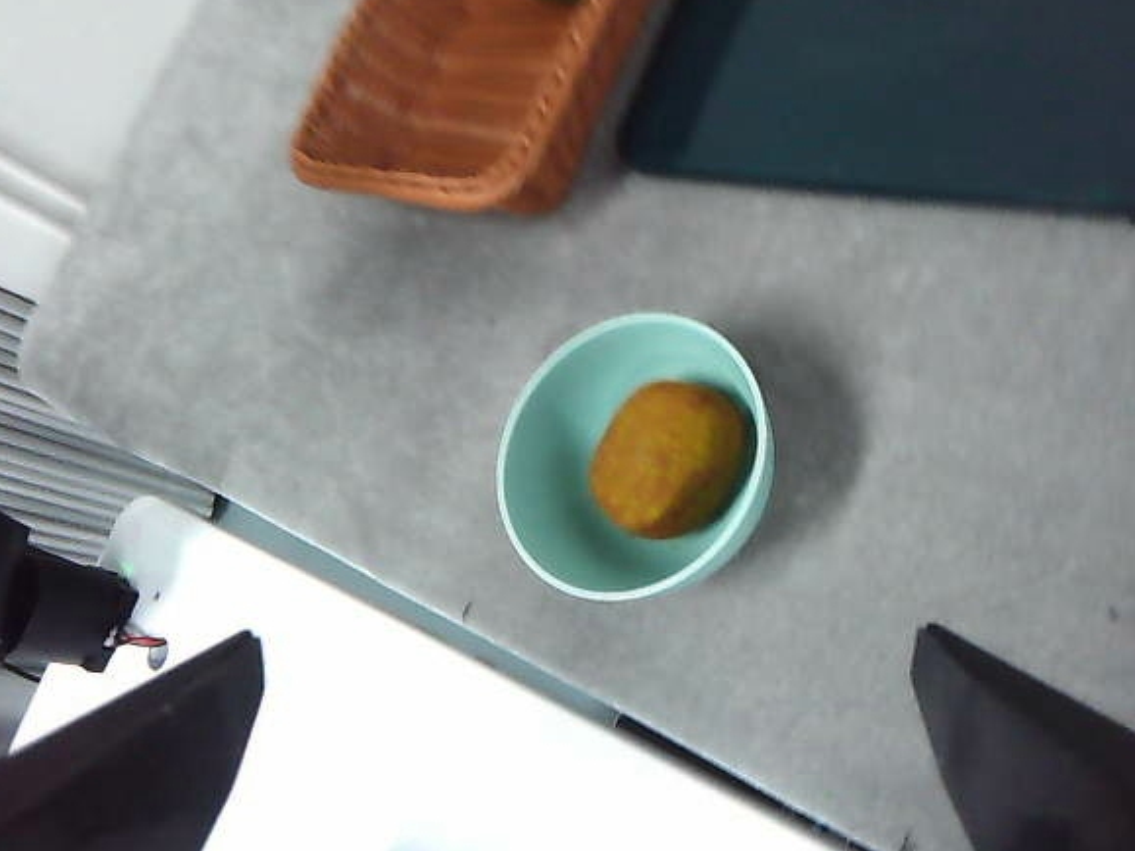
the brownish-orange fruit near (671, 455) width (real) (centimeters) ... 5.8
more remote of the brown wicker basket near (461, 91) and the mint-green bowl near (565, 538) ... brown wicker basket
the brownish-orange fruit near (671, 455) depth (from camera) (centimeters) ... 35.3
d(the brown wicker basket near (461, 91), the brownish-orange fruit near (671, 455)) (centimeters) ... 31.6
